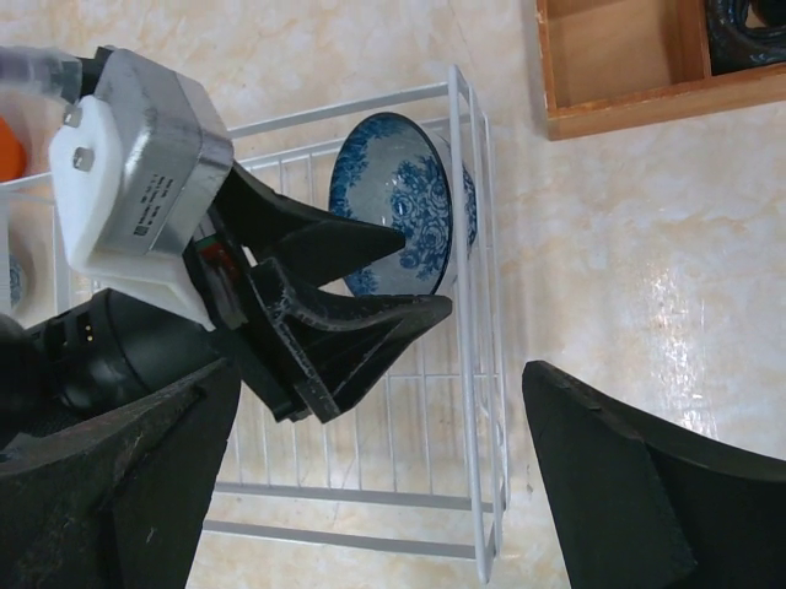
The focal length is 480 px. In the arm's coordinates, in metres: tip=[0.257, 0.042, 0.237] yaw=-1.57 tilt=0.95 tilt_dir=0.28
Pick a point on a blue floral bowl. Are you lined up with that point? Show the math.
Blue floral bowl: at (391, 178)
Where the gripper would land if lowered straight down: (491, 333)
Gap right in the image ≈ -0.053 m
Gap up in the image ≈ 0.101 m
Image right, in the arm's axes = (cos(yaw), sin(yaw)) = (cos(-1.57), sin(-1.57)) = (0.001, -1.000)
Image up, in the arm's axes = (-sin(yaw), cos(yaw)) = (1.000, 0.001)
Move = gap right · image right + gap up · image up = -0.053 · (0.001, -1.000) + 0.101 · (1.000, 0.001) = (0.101, 0.053) m
Target = tip + move = (0.257, 0.042) + (0.101, 0.053) = (0.358, 0.095) m
Length of the move = √(0.101² + 0.053²) = 0.114 m
Lined up (within 0.02 m)? 0.114 ≥ 0.02, so no
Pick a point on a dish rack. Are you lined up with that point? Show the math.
Dish rack: at (410, 466)
Where the gripper would land if lowered straight down: (491, 333)
Gap right in the image ≈ -0.065 m
Gap up in the image ≈ -0.109 m
Image right, in the arm's axes = (cos(yaw), sin(yaw)) = (cos(-1.57), sin(-1.57)) = (0.001, -1.000)
Image up, in the arm's axes = (-sin(yaw), cos(yaw)) = (1.000, 0.001)
Move = gap right · image right + gap up · image up = -0.065 · (0.001, -1.000) + (-0.109) · (1.000, 0.001) = (-0.109, 0.065) m
Target = tip + move = (0.257, 0.042) + (-0.109, 0.065) = (0.148, 0.107) m
Length of the move = √((-0.109)² + 0.065²) = 0.127 m
Lined up (within 0.02 m)? 0.127 ≥ 0.02, so no
